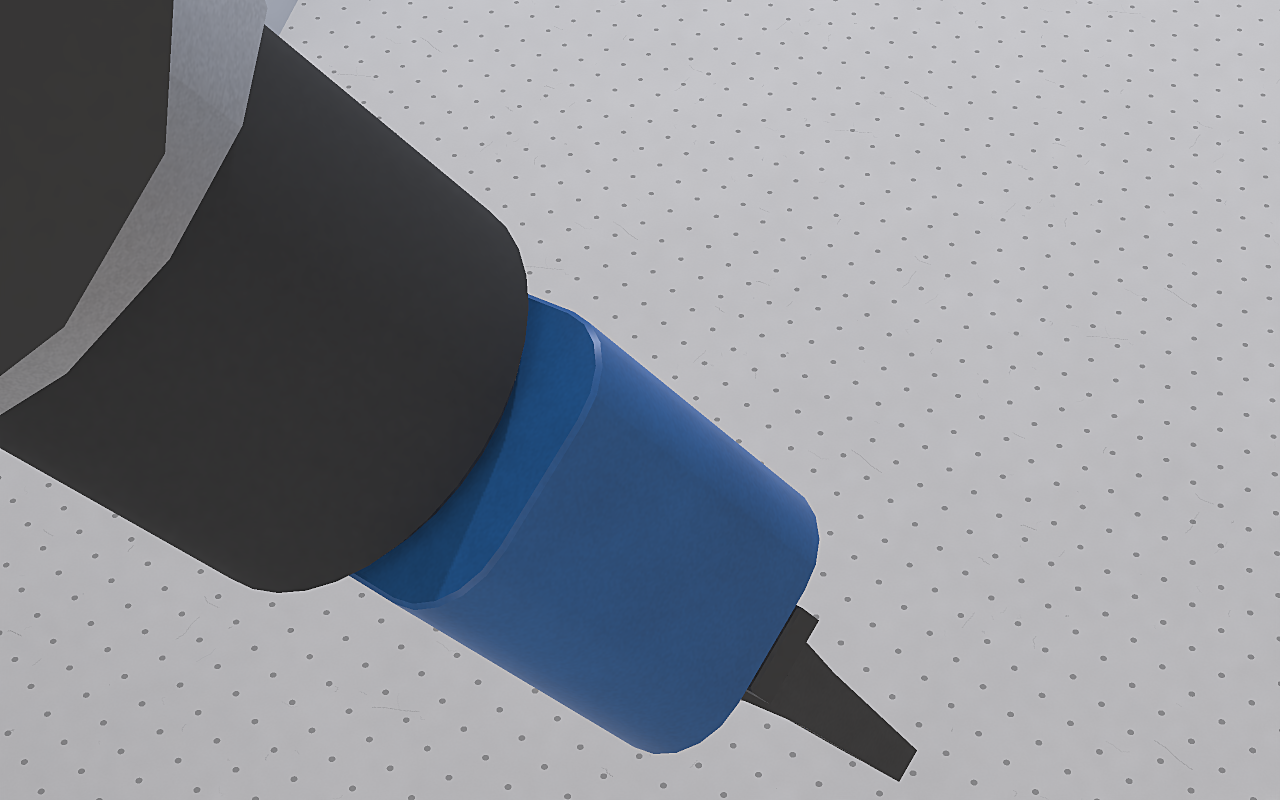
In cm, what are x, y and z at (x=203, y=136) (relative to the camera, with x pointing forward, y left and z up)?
(24.5, 5.1, 3.1)

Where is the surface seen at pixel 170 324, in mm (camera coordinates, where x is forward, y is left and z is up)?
(257, 57, 9)

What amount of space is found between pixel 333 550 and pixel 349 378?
1.14 inches

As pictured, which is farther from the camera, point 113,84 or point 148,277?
point 148,277

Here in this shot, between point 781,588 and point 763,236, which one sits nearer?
point 781,588

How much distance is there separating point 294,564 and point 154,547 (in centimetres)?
46.7

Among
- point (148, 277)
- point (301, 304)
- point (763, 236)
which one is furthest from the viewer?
point (763, 236)

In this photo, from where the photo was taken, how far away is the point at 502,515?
0.29 meters

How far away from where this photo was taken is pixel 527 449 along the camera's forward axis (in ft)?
0.95

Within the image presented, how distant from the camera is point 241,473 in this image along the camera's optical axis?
0.28 m

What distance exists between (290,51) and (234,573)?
7.5 centimetres

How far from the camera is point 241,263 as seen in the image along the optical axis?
259 mm

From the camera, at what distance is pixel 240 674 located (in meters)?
0.70

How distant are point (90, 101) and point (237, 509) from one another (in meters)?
0.08

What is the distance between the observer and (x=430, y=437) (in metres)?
0.28

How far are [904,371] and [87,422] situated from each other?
1.862 ft

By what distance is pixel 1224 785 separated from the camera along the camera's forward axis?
670mm

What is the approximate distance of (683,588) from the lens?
1.013 feet

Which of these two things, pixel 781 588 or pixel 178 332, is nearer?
pixel 178 332

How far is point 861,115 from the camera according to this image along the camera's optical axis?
91.9cm

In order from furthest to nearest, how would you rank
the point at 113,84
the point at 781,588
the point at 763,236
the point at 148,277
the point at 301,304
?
the point at 763,236 → the point at 781,588 → the point at 301,304 → the point at 148,277 → the point at 113,84

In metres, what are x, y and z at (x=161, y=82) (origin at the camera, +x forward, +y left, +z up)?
(0.216, 0.049, 0.032)
